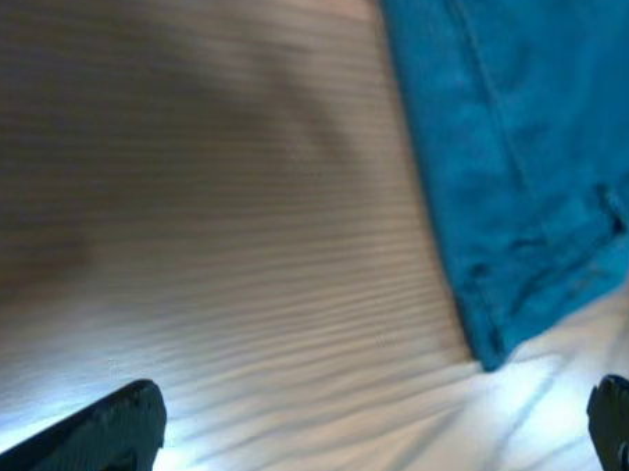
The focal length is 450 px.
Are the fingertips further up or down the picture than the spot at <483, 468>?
Up.

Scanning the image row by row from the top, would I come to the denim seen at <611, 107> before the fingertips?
Yes.

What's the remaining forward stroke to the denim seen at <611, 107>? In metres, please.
~0.219 metres.

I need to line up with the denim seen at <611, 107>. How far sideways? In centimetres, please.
Right 14.7 centimetres.

